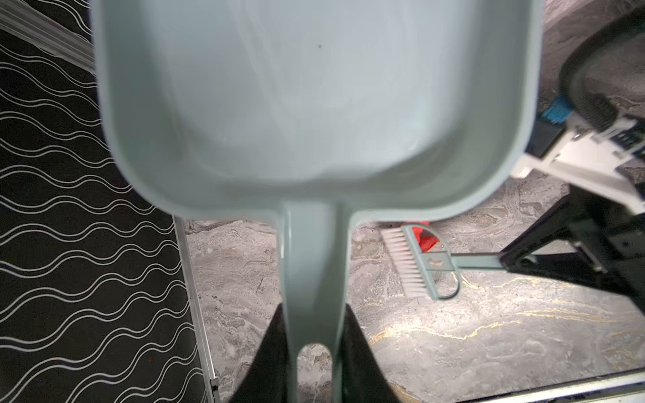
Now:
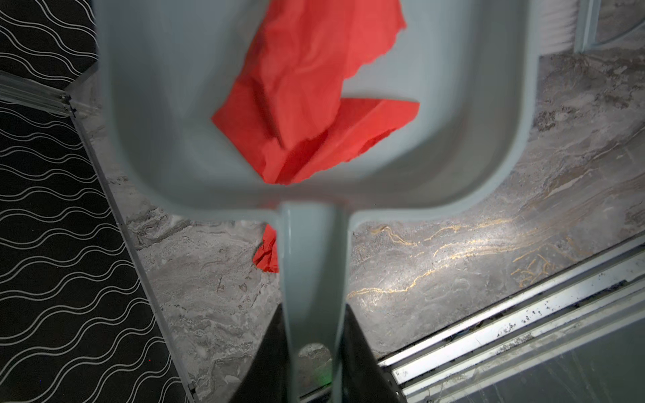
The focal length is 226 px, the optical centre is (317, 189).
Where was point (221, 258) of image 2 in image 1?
[265, 259]
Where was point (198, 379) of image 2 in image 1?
[223, 377]
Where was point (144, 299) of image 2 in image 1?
[182, 283]
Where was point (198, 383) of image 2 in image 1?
[222, 382]
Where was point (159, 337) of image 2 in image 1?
[190, 323]
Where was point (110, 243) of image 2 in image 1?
[161, 222]
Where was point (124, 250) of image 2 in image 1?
[172, 230]
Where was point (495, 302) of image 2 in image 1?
[576, 380]
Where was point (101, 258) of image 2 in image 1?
[154, 236]
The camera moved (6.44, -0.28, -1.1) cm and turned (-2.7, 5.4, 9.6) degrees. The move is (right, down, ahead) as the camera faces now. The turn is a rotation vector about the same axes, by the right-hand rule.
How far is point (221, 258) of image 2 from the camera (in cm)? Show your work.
Same point in image 1: (265, 259)
Lens distortion: small
Without the rotation = (265, 259) rotated by (2.7, -5.4, -9.6) degrees = (255, 259)
Disparity in x = 255 - 221 = 34 px
Pixels from centre = 255 - 317 = -62 px
Depth = (focal length * move right - pixels from centre * move ahead) / disparity = (226 * 6.44 - (-62) * (-1.1)) / 34 = (1455.44 - 68.2) / 34 = 1387.24 / 34 = 40.8 cm
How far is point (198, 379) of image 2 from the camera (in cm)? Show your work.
Same point in image 1: (223, 377)
Lens distortion: small, but non-square pixels can throw off triangulation
Depth by eye: about 41.2 cm
